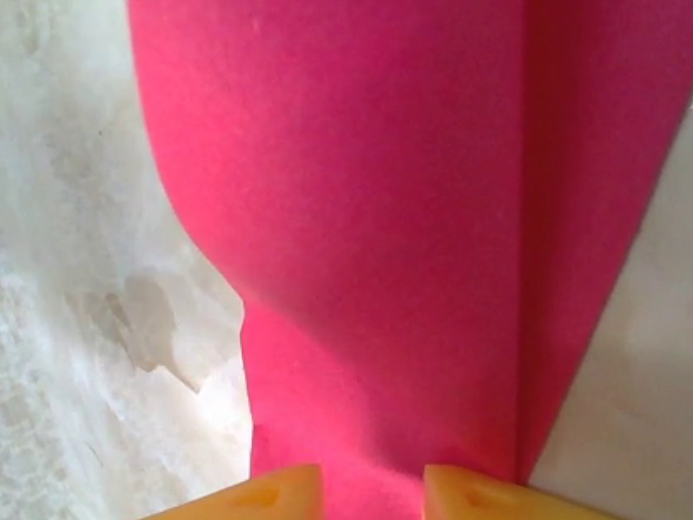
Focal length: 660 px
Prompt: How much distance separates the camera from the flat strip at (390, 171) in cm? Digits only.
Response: 7.9

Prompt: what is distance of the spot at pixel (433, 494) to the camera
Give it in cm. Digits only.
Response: 8.2

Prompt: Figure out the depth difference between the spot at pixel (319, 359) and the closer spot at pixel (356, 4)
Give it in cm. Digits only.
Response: 2.5

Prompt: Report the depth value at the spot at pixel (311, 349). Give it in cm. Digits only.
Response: 10.1

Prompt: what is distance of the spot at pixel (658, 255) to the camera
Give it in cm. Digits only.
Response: 6.1

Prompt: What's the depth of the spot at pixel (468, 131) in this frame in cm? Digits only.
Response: 7.0

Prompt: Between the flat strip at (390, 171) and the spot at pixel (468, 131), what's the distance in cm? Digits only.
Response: 1.3

